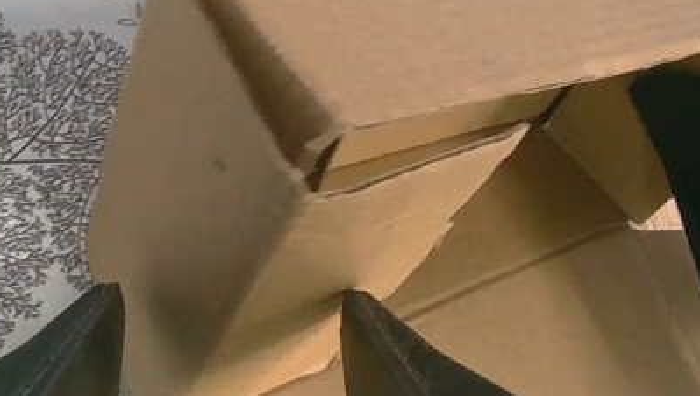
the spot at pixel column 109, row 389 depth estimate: 12.5 centimetres
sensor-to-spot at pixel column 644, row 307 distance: 25.5 centimetres
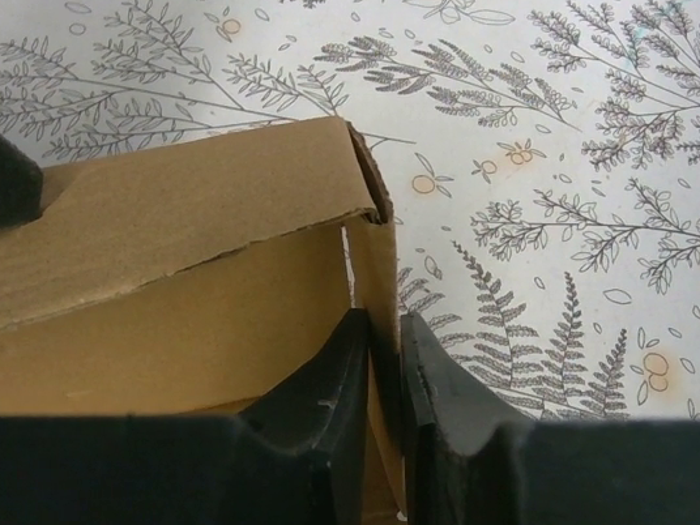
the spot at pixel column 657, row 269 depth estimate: 20.6 centimetres
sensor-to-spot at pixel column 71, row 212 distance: 11.5 centimetres
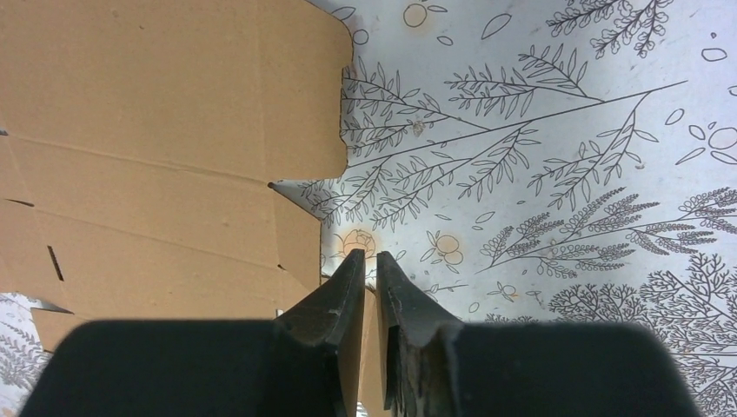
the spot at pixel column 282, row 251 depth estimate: 20.4 centimetres
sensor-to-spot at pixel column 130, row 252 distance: 23.9 centimetres
